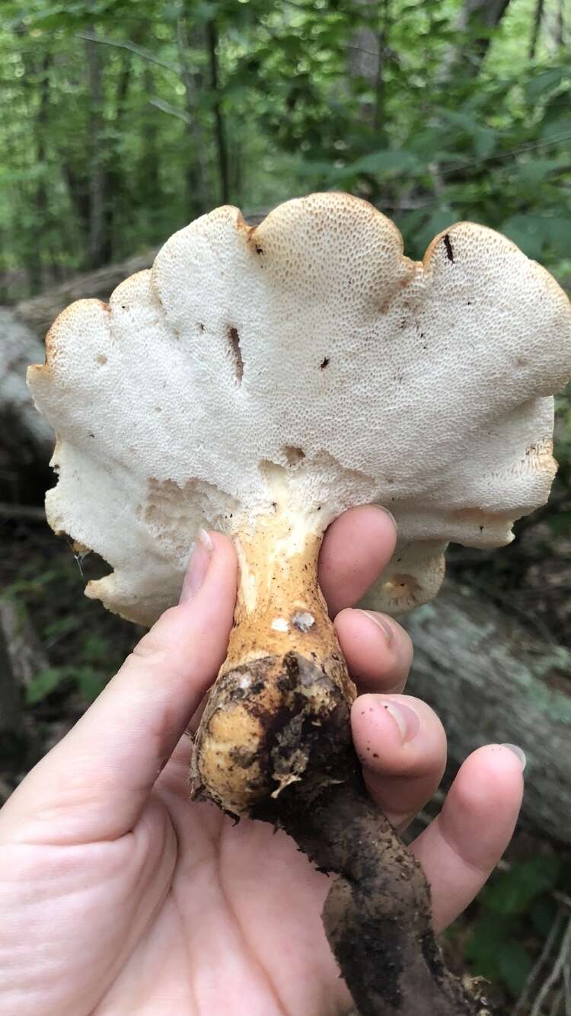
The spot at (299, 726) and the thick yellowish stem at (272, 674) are 1.3 cm apart.
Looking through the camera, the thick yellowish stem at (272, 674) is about 16.9 cm away.
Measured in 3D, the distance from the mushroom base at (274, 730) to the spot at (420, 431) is 7.7 cm.
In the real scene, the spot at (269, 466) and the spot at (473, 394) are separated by 5.3 cm, point to point.
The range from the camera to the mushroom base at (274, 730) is 16.4 cm.
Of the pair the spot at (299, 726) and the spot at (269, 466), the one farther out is the spot at (269, 466).
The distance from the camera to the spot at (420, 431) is 17.9 cm.
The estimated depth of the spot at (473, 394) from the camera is 17.1 cm.
